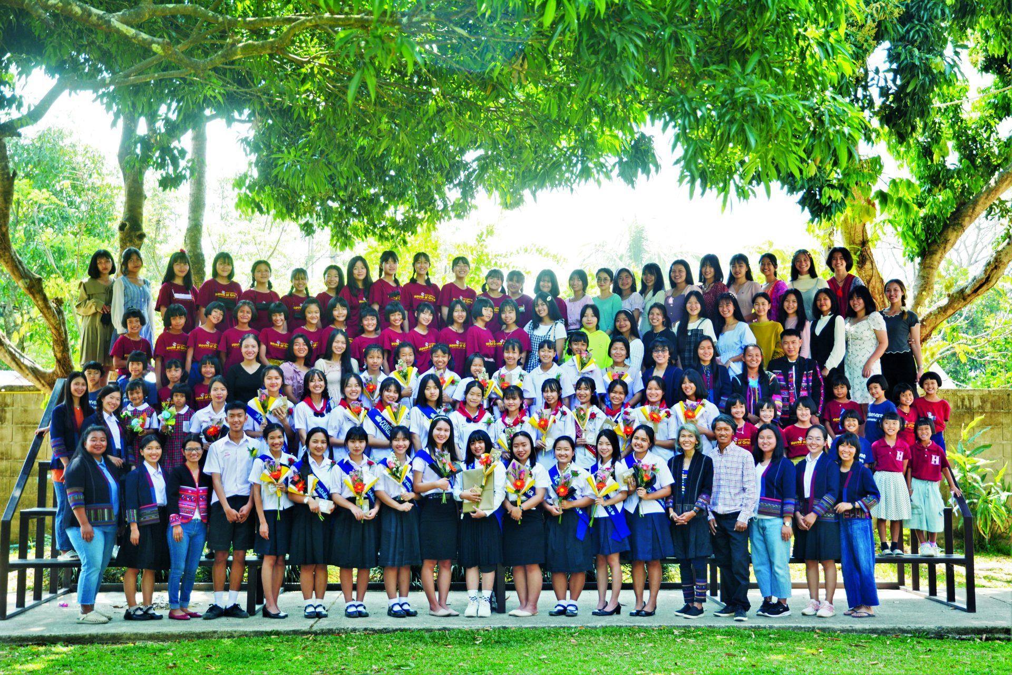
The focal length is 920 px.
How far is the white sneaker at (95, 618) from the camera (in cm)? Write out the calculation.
Edge pixels: (77, 618), (109, 619)
Actual size parallel to the image plane ≈ 25.4 cm
Size in pixels = √((109 - 77)² + (619 - 618)²) = 32 px
Depth = focal length × actual size / size in pixels = 920 × 25.4 / 32 = 730.2 cm
